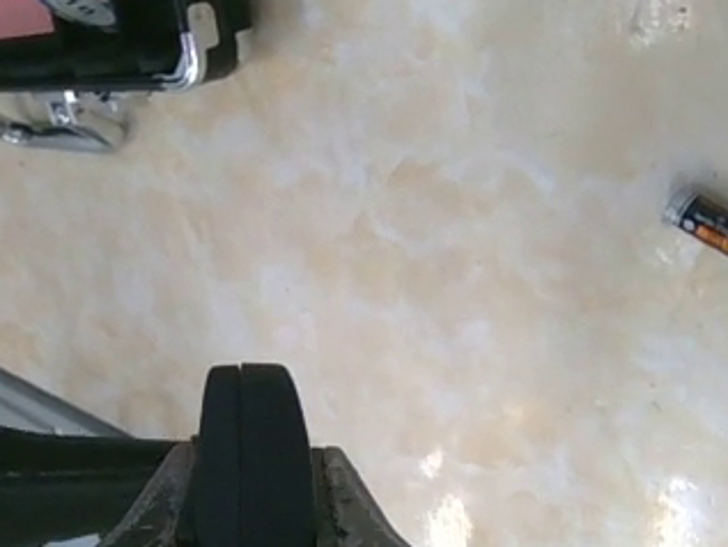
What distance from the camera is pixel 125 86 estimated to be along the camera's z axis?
35.3cm

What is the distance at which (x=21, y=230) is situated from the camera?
54.0cm

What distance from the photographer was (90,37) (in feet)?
1.267

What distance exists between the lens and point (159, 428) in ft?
1.696

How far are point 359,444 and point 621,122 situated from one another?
184mm

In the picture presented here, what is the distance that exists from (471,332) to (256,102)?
0.116m

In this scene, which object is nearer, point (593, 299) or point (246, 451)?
point (246, 451)

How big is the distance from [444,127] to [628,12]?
2.79 inches

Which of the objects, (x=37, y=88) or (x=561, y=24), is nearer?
(x=561, y=24)

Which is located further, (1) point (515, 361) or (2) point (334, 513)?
(1) point (515, 361)

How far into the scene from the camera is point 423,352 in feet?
1.165

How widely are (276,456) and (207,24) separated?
0.236 meters

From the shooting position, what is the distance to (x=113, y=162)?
0.450 m

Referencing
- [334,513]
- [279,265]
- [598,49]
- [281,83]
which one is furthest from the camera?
[279,265]

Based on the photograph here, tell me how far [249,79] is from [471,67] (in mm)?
102

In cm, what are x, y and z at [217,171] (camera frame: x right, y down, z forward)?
(-6.0, -4.1, 39.9)

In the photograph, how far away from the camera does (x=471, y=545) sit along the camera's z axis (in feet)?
1.232

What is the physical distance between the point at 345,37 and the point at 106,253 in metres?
0.212

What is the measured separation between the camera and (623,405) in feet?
0.995

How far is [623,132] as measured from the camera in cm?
27.0

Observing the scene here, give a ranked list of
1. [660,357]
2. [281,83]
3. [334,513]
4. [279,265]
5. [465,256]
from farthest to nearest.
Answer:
1. [279,265]
2. [281,83]
3. [465,256]
4. [660,357]
5. [334,513]

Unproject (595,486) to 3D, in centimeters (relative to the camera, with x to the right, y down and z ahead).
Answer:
(7.4, 6.9, 32.3)

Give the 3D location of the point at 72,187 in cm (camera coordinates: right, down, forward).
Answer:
(-14.5, -4.2, 48.5)
